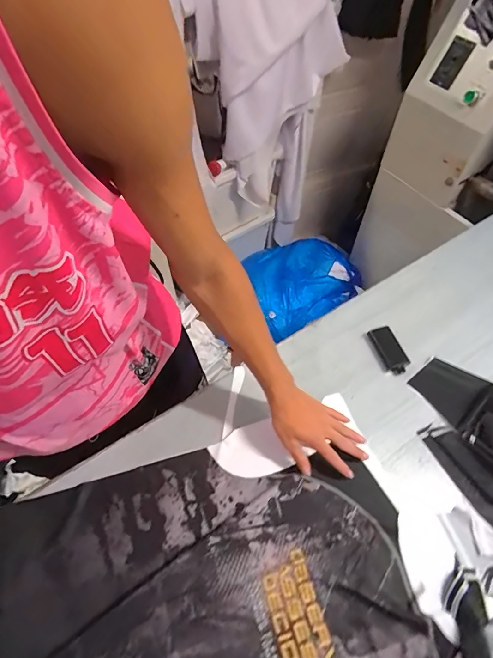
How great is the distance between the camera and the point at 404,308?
763 mm

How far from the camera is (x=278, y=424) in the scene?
0.545m

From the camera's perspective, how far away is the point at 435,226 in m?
1.165

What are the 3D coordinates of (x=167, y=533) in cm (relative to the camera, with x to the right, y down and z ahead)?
(-11.5, 29.8, 53.9)

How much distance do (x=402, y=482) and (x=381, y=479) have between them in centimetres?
3.3

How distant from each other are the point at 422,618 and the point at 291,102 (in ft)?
4.301

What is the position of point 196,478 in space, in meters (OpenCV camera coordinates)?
(-0.079, 0.235, 0.583)

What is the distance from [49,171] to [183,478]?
496 millimetres

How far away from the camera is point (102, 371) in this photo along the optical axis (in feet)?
1.584

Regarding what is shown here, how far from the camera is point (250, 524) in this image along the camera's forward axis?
0.549 metres

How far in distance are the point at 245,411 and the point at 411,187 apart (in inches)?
37.10

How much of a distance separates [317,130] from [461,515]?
1573 millimetres

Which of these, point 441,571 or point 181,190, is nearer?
point 181,190

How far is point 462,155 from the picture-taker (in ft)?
3.307

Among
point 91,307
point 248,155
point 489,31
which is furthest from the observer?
point 248,155

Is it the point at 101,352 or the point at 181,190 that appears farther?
the point at 101,352

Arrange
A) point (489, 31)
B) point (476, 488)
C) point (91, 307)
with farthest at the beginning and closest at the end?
point (489, 31)
point (476, 488)
point (91, 307)

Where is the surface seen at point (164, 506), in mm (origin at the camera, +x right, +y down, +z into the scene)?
(-124, 268, 559)

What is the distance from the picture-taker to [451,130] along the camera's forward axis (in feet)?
3.282

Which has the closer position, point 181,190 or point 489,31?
point 181,190

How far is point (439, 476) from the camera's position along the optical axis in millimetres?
589

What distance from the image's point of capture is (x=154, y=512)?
1.823 ft

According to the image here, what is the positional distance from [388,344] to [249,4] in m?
0.946
